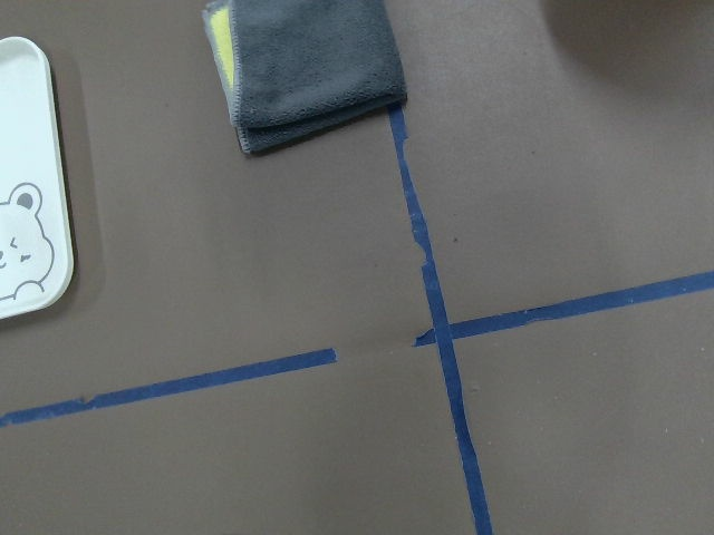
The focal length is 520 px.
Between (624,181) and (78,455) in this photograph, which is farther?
(78,455)

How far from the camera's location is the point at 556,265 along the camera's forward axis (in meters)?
0.320

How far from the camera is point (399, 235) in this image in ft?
1.126

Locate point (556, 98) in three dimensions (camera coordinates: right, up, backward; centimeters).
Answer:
(12.7, 10.8, -33.1)

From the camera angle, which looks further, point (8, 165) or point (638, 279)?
point (8, 165)

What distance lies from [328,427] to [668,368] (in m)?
0.210

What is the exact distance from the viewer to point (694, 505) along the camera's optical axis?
0.956 ft

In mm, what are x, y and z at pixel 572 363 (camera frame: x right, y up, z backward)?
(130, -60, -313)

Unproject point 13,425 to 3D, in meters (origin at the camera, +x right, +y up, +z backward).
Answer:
(-0.262, -0.122, -0.391)

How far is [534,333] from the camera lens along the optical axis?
319 millimetres

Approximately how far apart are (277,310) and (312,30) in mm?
196

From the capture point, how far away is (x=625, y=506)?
29.9 centimetres

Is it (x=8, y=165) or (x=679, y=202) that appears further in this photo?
(x=8, y=165)

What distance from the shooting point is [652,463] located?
29.8 centimetres

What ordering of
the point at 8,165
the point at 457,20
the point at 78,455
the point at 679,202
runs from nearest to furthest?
the point at 679,202 → the point at 457,20 → the point at 78,455 → the point at 8,165

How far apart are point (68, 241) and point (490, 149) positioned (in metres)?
0.316

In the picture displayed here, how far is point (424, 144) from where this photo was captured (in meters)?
0.346

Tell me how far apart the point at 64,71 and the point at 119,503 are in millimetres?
338

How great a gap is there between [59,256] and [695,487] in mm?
454

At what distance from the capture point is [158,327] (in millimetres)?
374

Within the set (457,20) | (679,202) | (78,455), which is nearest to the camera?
(679,202)

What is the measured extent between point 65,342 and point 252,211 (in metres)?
0.177

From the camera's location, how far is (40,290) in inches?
15.57
